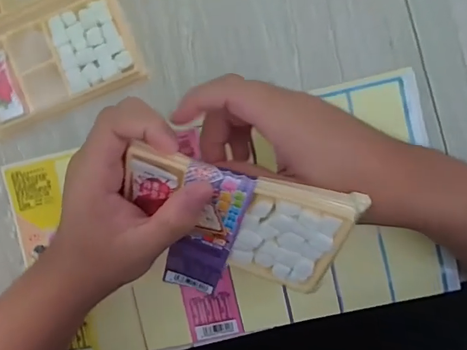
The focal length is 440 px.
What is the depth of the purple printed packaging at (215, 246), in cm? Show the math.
Endpoints: (224, 169), (190, 287)
Actual span ≈ 7.7 cm
Span in the image = sqrt((224 - 190)^2 + (287 - 169)^2) = 123 px
Depth = focal length * actual span / span in the image = 440 * 7.7 / 123 = 27.5 cm
